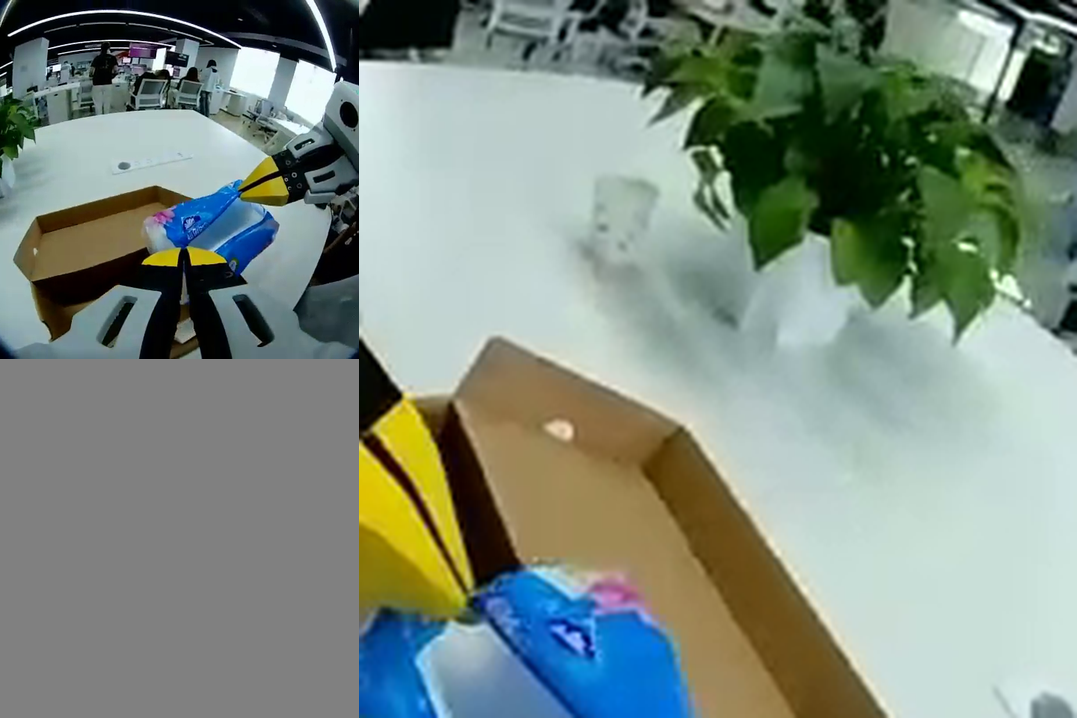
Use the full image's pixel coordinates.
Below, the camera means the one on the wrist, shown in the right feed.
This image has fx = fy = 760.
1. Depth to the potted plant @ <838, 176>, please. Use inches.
24.0
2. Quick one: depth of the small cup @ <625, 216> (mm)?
777
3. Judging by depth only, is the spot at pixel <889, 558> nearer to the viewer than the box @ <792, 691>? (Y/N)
N
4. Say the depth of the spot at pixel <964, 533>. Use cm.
56.6
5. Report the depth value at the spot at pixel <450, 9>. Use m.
2.513
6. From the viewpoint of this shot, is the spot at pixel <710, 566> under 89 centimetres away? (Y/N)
Y
